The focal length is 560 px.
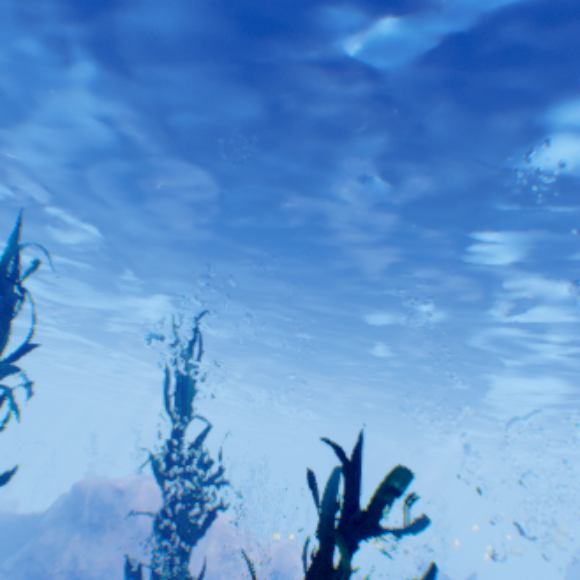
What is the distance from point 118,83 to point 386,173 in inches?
223

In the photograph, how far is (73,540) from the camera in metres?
15.4

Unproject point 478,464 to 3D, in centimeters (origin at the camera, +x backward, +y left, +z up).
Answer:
(-5825, -1973, -1852)

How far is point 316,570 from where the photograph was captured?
263 centimetres

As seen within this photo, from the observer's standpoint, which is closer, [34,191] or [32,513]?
[34,191]

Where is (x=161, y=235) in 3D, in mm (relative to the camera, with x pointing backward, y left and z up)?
(-17516, 3993, 1605)

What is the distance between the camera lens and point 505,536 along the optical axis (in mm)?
30163

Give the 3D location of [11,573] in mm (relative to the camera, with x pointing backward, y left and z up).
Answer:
(-15264, 7999, -8159)

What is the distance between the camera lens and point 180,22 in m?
9.47

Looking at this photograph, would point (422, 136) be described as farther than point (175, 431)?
Yes

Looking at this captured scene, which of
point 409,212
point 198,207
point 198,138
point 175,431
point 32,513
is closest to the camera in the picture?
point 175,431

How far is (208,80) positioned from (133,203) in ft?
20.1

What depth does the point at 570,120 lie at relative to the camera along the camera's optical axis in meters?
9.98

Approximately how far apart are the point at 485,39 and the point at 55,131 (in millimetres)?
9310

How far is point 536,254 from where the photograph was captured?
1446cm

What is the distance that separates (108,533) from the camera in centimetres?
1565

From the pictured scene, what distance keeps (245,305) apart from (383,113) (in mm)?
12961

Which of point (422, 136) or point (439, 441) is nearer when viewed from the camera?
point (422, 136)

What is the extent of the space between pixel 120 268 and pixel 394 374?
14.8 metres

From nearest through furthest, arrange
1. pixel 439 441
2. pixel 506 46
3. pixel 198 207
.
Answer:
pixel 506 46 → pixel 198 207 → pixel 439 441

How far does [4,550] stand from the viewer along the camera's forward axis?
17705mm

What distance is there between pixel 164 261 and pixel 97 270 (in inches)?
149

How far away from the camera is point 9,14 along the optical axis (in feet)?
32.8
